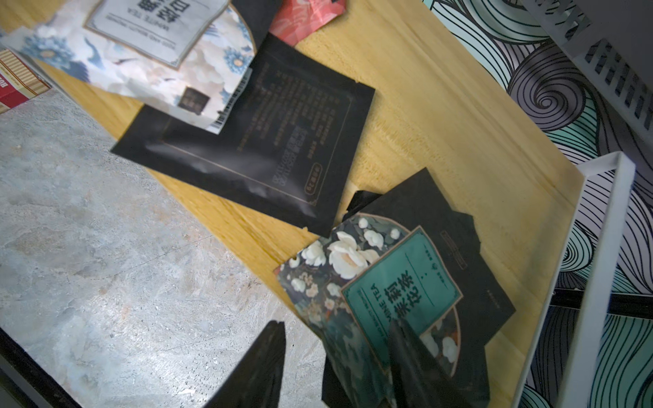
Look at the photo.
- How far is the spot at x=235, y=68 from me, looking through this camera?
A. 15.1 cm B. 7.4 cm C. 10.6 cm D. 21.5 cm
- C.
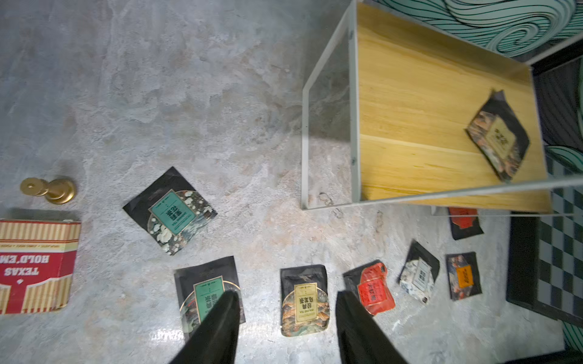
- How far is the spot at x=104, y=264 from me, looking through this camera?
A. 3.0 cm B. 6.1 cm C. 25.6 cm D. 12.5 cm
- C.
